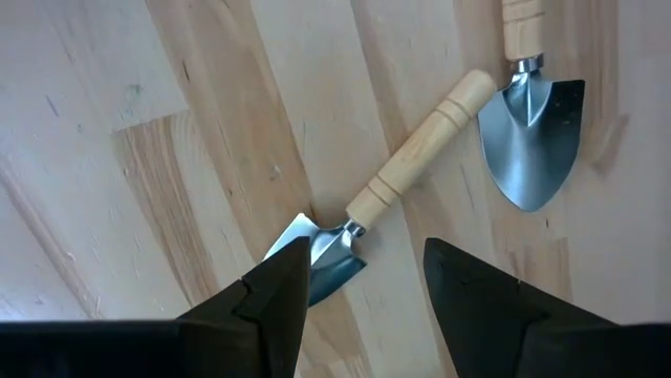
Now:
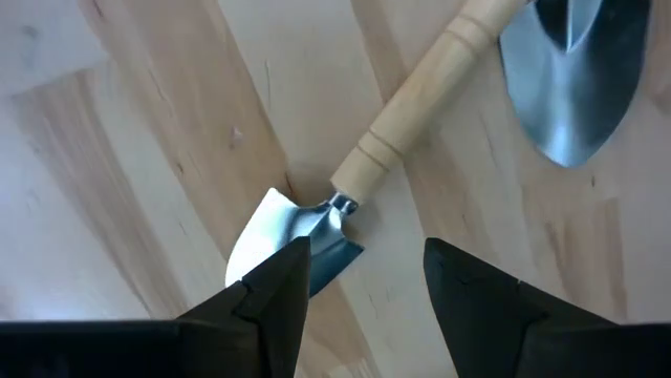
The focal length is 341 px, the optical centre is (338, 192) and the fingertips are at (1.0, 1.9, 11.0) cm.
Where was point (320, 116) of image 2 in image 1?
[340, 161]
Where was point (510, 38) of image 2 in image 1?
[484, 114]
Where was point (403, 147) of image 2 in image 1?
[401, 189]
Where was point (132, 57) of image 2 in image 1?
[206, 109]
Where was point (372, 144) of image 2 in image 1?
[379, 185]
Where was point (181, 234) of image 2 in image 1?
[225, 246]
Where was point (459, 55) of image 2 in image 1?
[446, 127]
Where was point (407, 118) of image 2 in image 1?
[406, 168]
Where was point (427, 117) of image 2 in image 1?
[421, 168]
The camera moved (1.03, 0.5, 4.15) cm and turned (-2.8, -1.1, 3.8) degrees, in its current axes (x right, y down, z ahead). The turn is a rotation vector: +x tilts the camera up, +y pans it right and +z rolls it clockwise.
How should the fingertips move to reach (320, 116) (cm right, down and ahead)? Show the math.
Match in image 1: (340, 161)
Lens distortion: small
Without the rotation = (340, 161) rotated by (2.8, 1.1, -3.8) degrees = (344, 144)
Disparity in y = 144 − 116 = 28 px
Pixels from centre = 144 − 192 = -48 px
Depth = (focal length × move down − pixels from centre × move ahead) / disparity = (341 × 0.5 − (-48) × 4.15) / 28 = (170.5 − (-199.2)) / 28 = 369.7 / 28 = 13.2 cm
Right of the camera = (x − centre x) × depth / focal length = (320 − 338) × 13.2 / 341 = -0.7 cm
Down from the camera = (y − centre y) × depth / focal length = (116 − 192) × 13.2 / 341 = -2.9 cm
From the fingertips = (right, down, depth) − fingertips = (-0.7, -2.9, 13.2) − (1.0, 1.9, 11.0) = (-1.7, -4.8, 2.2) cm
Would the fingertips close on that exact spot? no
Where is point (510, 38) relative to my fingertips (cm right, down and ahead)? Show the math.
Match in image 1: (484, 114)
Lens distortion: small
Without the rotation = (484, 114) rotated by (2.8, 1.1, -3.8) degrees = (488, 86)
Disparity in y = 86 − 38 = 48 px
Pixels from centre = 86 − 192 = -106 px
Depth = (focal length × move down − pixels from centre × move ahead) / disparity = (341 × 0.5 − (-106) × 4.15) / 48 = (170.5 − (-439.9)) / 48 = 610.4 / 48 = 12.7 cm
Right of the camera = (x − centre x) × depth / focal length = (510 − 338) × 12.7 / 341 = 6.4 cm
Down from the camera = (y − centre y) × depth / focal length = (38 − 192) × 12.7 / 341 = -5.7 cm
From the fingertips = (right, down, depth) − fingertips = (6.4, -5.7, 12.7) − (1.0, 1.9, 11.0) = (5.4, -7.6, 1.7) cm
Would the fingertips close on that exact spot? no
